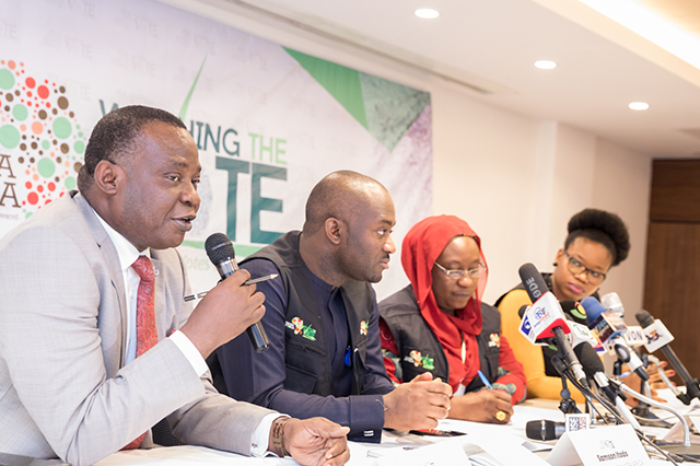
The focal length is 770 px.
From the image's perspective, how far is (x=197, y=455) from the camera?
1.73 meters

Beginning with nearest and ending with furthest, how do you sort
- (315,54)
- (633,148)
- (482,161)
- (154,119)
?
(154,119) < (315,54) < (482,161) < (633,148)

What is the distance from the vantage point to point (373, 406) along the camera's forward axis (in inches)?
78.2

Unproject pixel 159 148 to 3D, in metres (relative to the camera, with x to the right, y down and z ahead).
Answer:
(-0.41, -0.18, 1.68)

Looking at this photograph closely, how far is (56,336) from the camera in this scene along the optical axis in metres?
1.44

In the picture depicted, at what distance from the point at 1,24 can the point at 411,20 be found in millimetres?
1856

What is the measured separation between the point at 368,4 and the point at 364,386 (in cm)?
200

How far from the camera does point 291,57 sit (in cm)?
428

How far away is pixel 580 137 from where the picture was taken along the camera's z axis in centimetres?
655

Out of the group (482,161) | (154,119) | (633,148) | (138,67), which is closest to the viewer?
(154,119)

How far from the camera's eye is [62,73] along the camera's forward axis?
3286 millimetres

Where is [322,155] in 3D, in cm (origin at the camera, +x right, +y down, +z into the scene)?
(-16, -45, 448)

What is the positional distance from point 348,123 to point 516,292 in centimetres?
164

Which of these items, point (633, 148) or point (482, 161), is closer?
point (482, 161)

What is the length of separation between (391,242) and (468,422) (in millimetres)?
609

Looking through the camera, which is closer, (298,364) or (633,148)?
(298,364)

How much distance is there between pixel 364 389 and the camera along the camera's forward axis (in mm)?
2381

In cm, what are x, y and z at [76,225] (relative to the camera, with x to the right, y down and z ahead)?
(-55, -1, 158)

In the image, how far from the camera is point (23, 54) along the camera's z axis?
3151 millimetres

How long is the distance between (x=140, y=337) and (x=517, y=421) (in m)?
1.33

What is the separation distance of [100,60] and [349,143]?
165 centimetres

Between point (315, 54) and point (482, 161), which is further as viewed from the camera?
point (482, 161)

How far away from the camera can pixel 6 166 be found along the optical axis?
312cm
